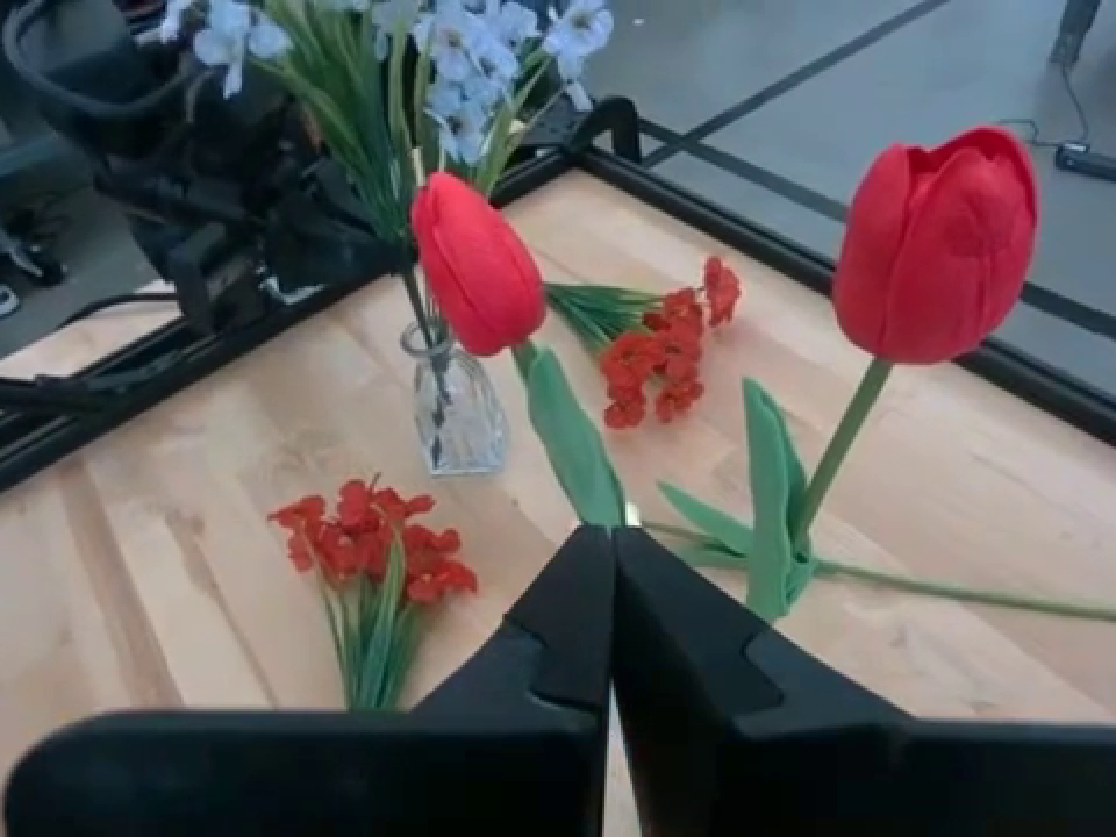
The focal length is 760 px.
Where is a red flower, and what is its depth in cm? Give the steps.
Position in the image: (945, 217)
Edge pixels: (913, 360), (961, 135)
Apparent size = sqrt((961 - 913)**2 + (360 - 135)**2) = 230 px
True size ~ 4.2 cm
Distance = focal length * true size / apparent size = 760 * 4.2 / 230 = 13.9 cm
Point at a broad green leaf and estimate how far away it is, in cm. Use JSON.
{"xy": [582, 468], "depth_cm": 20.9}
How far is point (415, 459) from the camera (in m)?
0.552
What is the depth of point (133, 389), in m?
0.625
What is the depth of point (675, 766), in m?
0.072
